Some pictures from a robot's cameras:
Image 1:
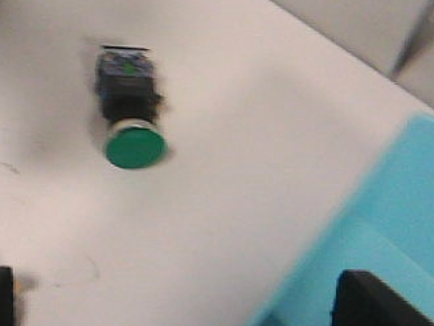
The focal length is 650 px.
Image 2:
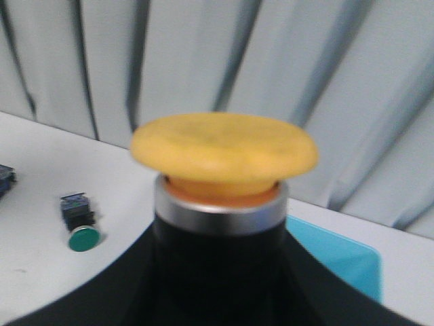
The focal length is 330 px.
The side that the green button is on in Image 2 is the left.
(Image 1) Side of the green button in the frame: left.
